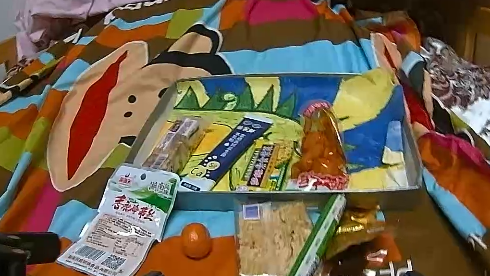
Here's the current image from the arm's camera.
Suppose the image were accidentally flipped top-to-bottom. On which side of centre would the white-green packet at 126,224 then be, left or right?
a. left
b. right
a.

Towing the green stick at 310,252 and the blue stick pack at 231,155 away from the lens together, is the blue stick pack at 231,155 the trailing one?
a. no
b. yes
a.

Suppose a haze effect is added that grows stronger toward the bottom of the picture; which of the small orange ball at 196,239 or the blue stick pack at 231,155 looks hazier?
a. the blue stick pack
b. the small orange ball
b.

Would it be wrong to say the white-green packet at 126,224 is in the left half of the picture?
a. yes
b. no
b.

